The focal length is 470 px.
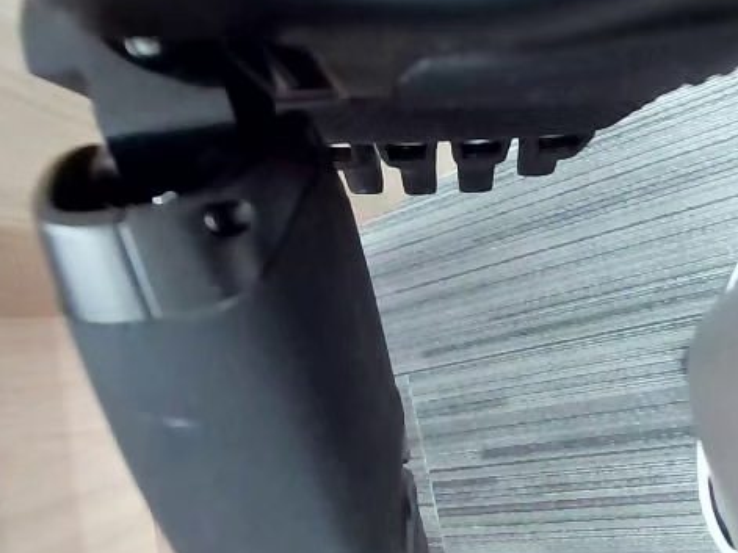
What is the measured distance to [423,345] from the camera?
0.657 meters

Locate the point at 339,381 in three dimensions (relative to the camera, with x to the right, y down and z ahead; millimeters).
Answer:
(-4, 14, 66)

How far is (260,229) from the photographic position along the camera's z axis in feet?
0.177

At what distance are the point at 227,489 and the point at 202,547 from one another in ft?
0.049

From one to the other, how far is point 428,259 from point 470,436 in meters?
0.245

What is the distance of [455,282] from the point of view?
63.5cm

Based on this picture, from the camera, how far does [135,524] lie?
78.1 cm

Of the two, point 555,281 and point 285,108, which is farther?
point 555,281

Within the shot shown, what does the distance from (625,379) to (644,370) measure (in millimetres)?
24

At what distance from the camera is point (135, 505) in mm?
791

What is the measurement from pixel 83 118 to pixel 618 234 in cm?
52.0

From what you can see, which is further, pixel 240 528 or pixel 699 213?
pixel 699 213

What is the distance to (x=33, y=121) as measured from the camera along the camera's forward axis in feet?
0.978

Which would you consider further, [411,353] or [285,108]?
[411,353]

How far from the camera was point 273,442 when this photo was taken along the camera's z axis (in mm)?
62

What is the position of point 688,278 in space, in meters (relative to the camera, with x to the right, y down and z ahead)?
(0.358, 0.002, 0.495)

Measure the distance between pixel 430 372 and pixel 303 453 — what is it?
0.606 meters

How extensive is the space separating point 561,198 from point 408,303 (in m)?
0.251

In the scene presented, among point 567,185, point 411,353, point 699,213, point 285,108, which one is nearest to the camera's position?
point 285,108

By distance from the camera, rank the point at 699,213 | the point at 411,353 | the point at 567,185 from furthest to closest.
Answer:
1. the point at 411,353
2. the point at 567,185
3. the point at 699,213

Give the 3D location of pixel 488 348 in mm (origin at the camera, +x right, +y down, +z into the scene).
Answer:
(157, 95, 611)

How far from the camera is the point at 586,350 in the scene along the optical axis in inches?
21.63

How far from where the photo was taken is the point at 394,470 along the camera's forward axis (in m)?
0.082
